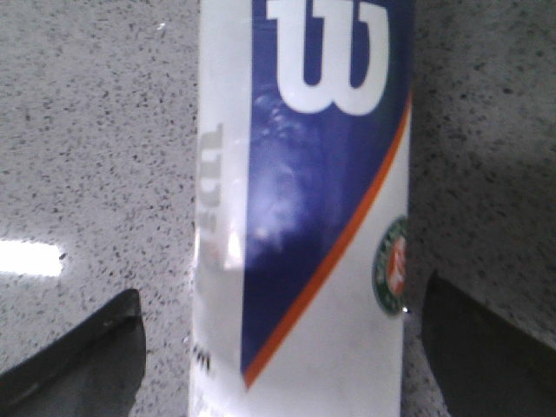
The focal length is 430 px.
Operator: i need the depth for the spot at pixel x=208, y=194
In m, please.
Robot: 0.132 meters.
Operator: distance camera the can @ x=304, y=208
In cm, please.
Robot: 11.8 centimeters.
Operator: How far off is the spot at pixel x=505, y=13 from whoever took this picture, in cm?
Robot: 16.7 centimeters.
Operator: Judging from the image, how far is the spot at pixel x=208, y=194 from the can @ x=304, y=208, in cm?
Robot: 3.2 centimeters.
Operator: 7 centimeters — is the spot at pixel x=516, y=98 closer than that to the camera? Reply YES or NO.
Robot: NO.
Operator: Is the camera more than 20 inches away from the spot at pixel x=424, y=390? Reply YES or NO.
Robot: NO.
